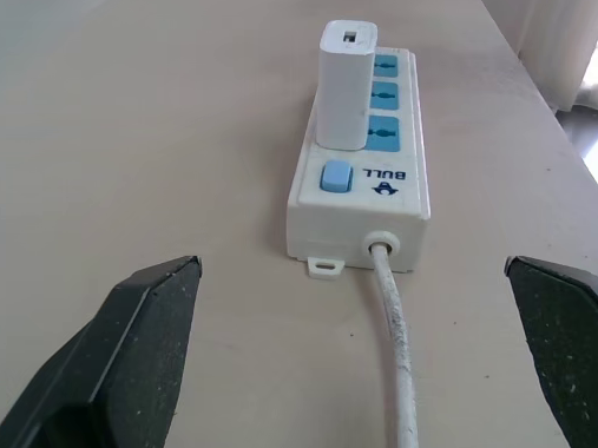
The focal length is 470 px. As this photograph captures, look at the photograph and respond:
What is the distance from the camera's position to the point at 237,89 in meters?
0.328

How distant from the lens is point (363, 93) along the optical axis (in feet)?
0.623

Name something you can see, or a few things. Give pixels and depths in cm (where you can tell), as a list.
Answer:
- blue switch button (335, 176): 18.8 cm
- charger (347, 84): 18.6 cm
- thin white cord (400, 392)

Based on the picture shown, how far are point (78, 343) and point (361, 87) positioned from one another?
0.500 feet

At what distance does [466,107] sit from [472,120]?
17mm

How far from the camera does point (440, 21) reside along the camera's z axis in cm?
44.0

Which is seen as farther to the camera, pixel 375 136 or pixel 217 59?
pixel 217 59

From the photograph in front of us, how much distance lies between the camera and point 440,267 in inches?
8.12

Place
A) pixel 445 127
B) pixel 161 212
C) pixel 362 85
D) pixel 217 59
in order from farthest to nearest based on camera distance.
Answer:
pixel 217 59
pixel 445 127
pixel 161 212
pixel 362 85

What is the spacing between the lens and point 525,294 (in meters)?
0.094

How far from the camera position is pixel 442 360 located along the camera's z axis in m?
0.169

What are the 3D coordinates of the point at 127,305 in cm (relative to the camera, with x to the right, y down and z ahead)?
(-2.6, 1.3, 7.2)

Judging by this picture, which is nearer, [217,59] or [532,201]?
[532,201]

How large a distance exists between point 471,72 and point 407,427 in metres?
0.298

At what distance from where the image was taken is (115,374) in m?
0.061

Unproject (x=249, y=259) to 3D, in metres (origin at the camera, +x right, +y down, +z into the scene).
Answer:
(-0.022, 0.016, 0.207)

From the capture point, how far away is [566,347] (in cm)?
7.8
